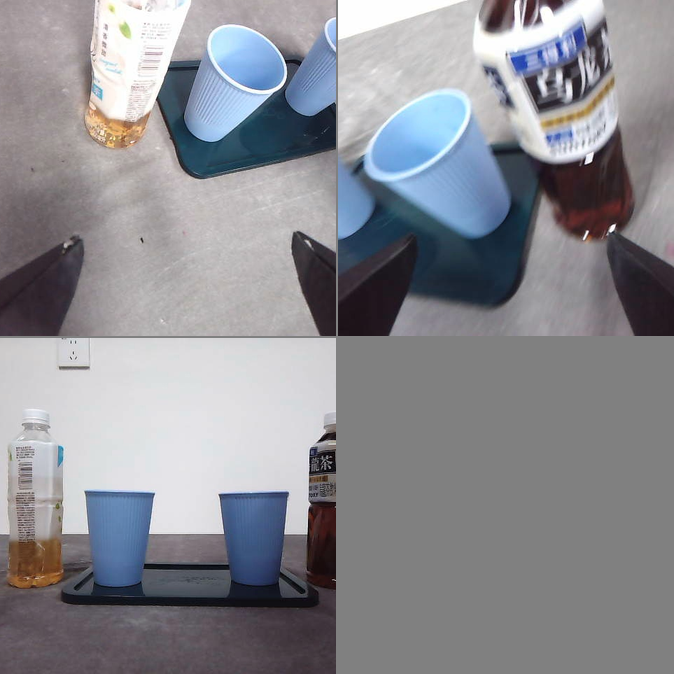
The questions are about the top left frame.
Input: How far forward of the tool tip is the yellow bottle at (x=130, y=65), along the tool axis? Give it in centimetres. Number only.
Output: 15.3
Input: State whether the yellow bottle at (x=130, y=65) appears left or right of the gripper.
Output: left
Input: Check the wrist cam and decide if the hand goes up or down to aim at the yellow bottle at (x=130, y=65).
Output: up
